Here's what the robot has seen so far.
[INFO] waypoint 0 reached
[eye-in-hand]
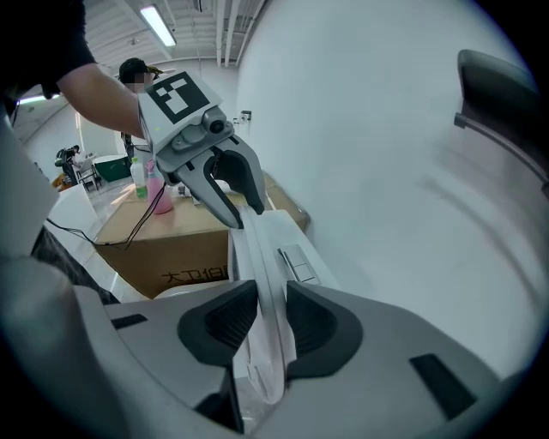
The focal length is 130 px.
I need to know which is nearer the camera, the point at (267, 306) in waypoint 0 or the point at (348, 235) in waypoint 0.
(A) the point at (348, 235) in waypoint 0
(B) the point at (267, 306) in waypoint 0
B

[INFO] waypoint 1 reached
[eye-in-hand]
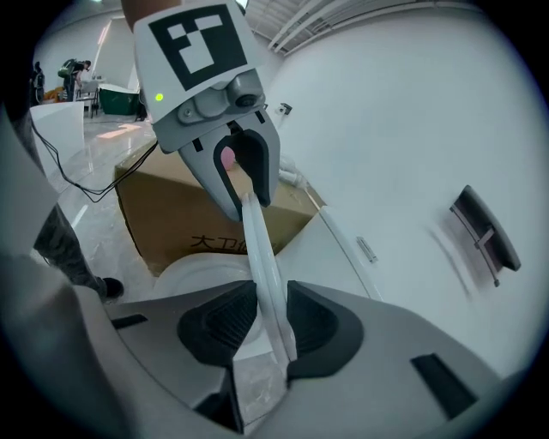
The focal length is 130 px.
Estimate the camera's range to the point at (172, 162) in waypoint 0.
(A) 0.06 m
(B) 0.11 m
B

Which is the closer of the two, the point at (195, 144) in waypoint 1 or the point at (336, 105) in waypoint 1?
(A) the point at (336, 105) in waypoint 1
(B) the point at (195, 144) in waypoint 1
B

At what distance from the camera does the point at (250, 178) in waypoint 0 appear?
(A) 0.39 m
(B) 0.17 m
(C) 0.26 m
B

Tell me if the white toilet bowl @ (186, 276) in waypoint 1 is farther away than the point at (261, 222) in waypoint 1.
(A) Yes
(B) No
A

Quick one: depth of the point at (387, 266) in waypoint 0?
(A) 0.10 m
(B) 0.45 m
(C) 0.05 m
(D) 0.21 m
D

